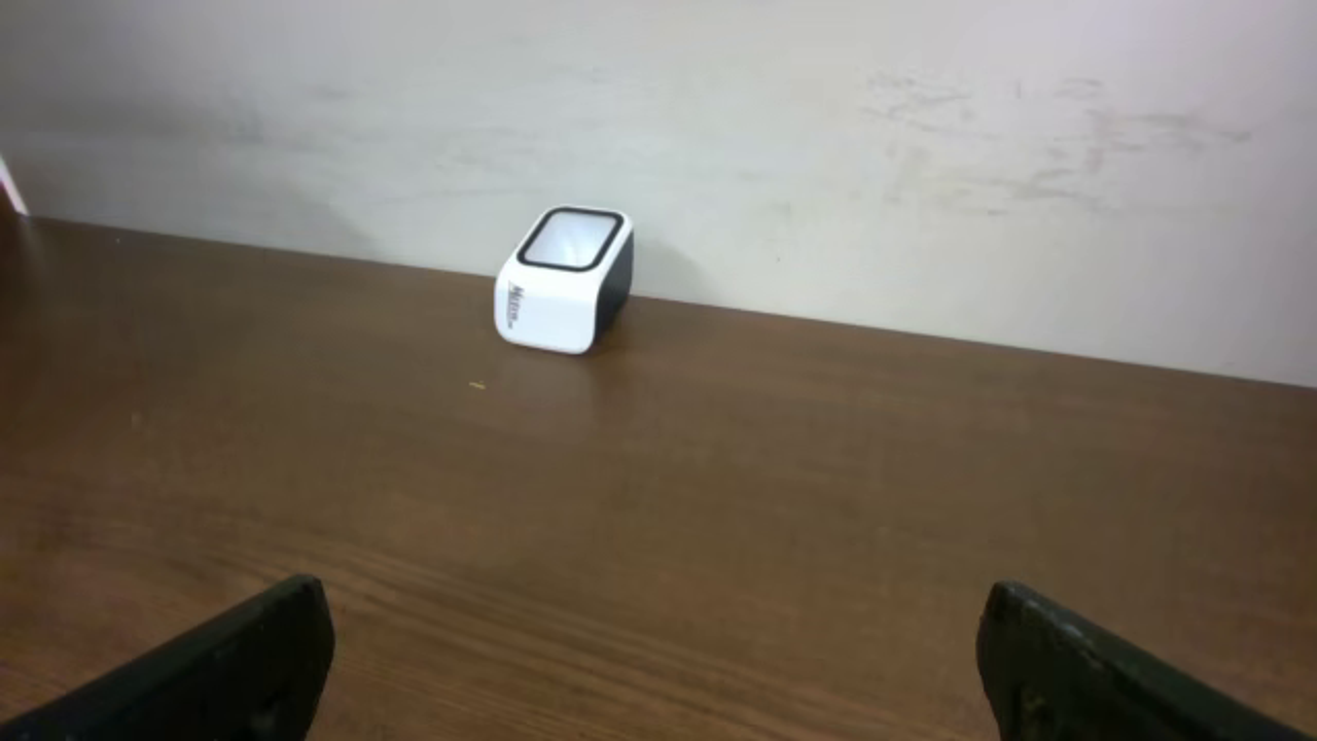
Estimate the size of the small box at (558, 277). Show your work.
True span ≈ 11.1 cm
Edges: (502, 269), (629, 287)
Span in the image = √((629 − 502)² + (287 − 269)²) = 128 px
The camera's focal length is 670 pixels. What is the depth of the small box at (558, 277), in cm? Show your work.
Depth = focal length × true span ÷ span in the image = 670 × 11.1 ÷ 128 = 58.1 cm
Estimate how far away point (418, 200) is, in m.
0.688
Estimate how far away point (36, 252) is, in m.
0.746
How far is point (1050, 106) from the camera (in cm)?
48.7
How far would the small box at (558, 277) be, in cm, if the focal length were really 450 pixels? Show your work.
Depth = focal length × true span ÷ span in the image = 450 × 11.1 ÷ 128 = 39.0 cm
